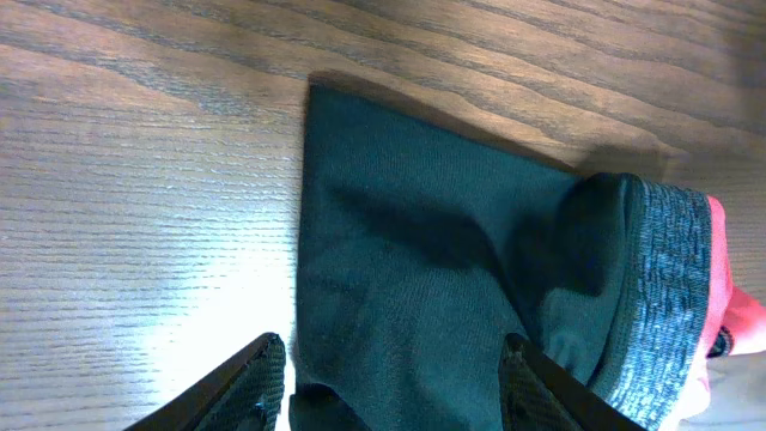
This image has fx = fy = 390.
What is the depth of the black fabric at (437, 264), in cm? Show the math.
True size ≈ 16.3 cm
Edge pixels: (298, 258), (637, 273)
Apparent size = sqrt((637 - 298)^2 + (273 - 258)^2) = 339 px
Distance = focal length * true size / apparent size = 390 * 16.3 / 339 = 18.8 cm
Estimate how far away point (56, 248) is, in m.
0.16
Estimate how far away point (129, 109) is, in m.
0.15
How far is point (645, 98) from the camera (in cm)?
23.0
